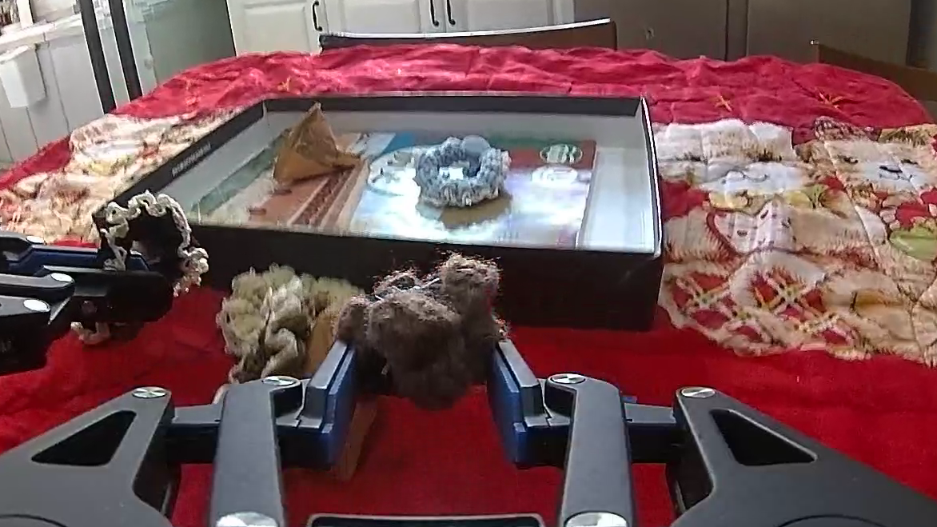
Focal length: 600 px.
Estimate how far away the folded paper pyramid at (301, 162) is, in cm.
42.4
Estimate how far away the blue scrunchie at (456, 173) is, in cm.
37.6
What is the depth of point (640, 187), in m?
0.340
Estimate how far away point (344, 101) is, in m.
0.485
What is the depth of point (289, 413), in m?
0.094
